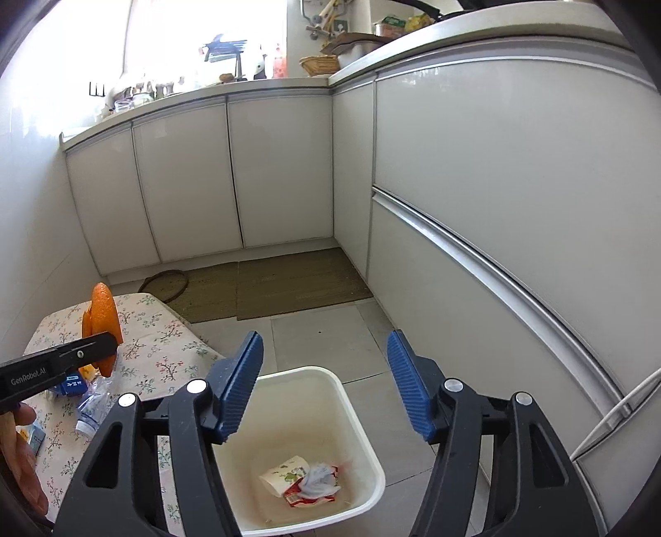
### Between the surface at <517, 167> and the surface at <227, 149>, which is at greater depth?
the surface at <227, 149>

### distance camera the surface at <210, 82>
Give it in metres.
~0.926 metres

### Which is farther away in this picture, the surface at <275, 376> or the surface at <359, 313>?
the surface at <359, 313>

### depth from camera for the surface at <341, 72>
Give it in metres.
~0.630 metres

